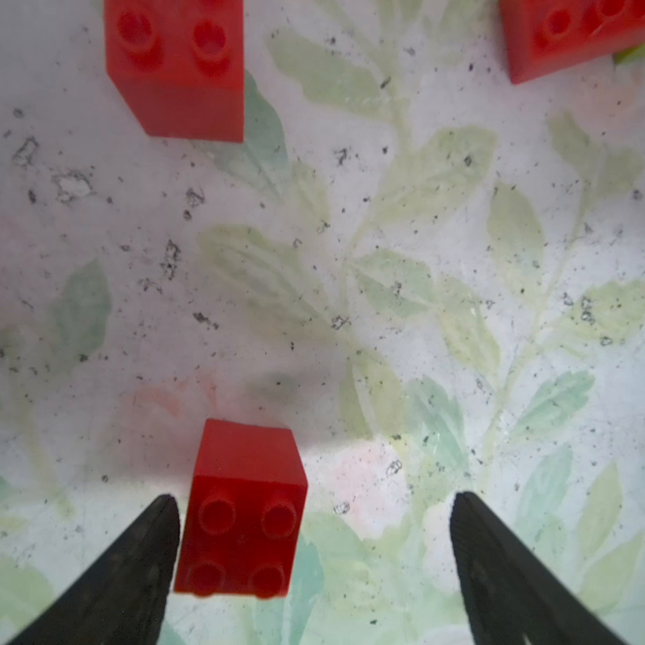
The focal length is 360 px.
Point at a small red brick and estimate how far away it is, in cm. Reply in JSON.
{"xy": [243, 513], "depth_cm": 9.4}
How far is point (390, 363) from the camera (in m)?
0.145
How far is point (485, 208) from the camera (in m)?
0.148
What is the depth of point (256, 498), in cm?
9.5
